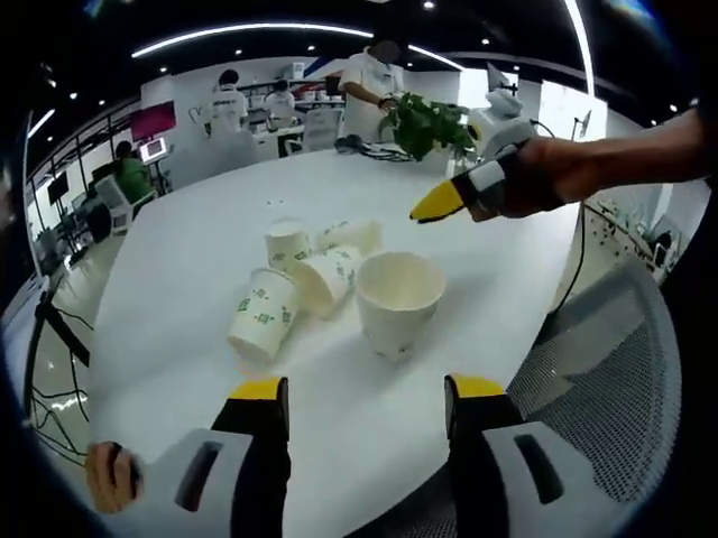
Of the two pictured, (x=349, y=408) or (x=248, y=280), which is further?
(x=248, y=280)

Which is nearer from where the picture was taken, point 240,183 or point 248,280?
point 248,280

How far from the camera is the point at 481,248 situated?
16.44 inches

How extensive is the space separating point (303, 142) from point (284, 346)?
232.7 cm

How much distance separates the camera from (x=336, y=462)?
153 millimetres

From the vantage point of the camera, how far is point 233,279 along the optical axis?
334 mm

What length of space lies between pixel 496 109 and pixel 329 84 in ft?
13.338

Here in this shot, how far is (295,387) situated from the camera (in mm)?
210

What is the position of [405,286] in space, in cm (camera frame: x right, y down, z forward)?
(3.9, 1.6, 22.5)

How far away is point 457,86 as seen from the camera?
427.0 centimetres

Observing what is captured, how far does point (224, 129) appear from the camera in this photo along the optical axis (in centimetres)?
153.2

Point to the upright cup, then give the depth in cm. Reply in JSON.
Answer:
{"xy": [398, 300], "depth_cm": 22.7}

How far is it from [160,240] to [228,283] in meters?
0.339

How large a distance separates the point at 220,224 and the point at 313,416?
1.581 feet

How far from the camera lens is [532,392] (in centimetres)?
20.6

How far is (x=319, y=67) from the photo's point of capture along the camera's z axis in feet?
12.505

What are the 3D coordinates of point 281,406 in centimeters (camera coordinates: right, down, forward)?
(-3.4, 5.5, 8.1)

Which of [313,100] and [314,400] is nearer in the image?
[314,400]
